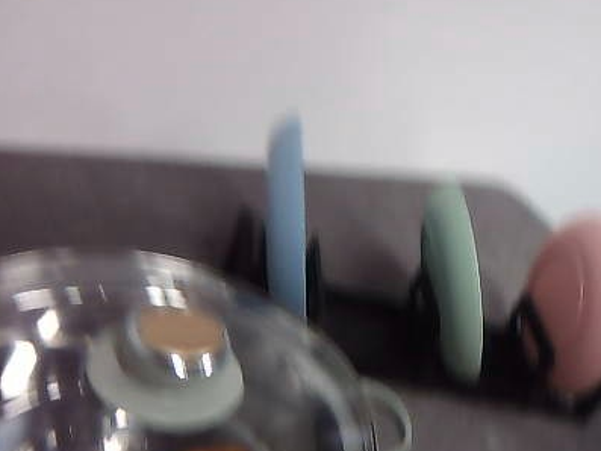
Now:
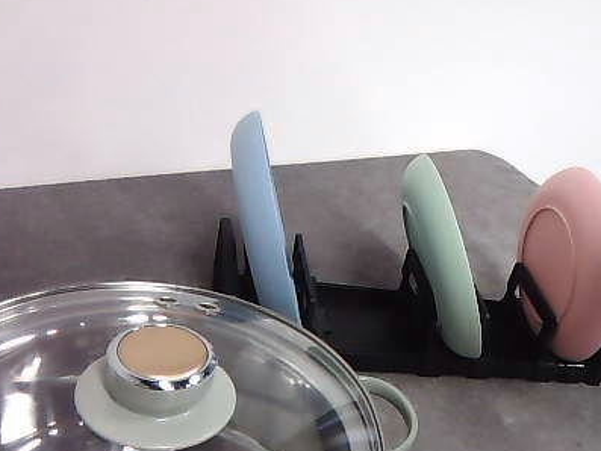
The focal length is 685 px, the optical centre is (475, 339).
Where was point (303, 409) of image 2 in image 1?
[303, 408]
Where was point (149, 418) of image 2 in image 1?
[153, 391]
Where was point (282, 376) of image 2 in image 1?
[288, 372]
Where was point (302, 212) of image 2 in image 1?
[324, 217]
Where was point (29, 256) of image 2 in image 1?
[48, 216]
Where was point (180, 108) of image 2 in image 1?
[217, 95]
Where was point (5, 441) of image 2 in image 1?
[2, 391]
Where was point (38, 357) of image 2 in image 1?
[51, 316]
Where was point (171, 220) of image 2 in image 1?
[191, 201]
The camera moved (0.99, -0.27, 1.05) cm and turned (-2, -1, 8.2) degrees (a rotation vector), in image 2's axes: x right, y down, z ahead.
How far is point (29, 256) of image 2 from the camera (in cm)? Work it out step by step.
In image 1: (48, 216)
Lens distortion: small
Corrected for the turn = (48, 216) rotated by (2, 1, -8.2) degrees = (47, 254)
Disparity in x = 47 - 29 = 18 px
Pixels from centre = 47 - 475 = -428 px
Depth = (focal length * move right - pixels from centre * move ahead) / disparity = (685 * 0.99 - (-428) * 1.05) / 18 = (678.15 - (-449.4)) / 18 = 1127.55 / 18 = 62.6 cm
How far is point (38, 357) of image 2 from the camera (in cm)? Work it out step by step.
In image 1: (51, 316)
Lens distortion: small
Corrected for the turn = (51, 316) rotated by (2, 1, -8.2) degrees = (67, 352)
Disparity in x = 67 - 38 = 29 px
Pixels from centre = 67 - 475 = -408 px
Depth = (focal length * move right - pixels from centre * move ahead) / disparity = (685 * 0.99 - (-408) * 1.05) / 29 = (678.15 - (-428.4)) / 29 = 1106.55 / 29 = 38.2 cm
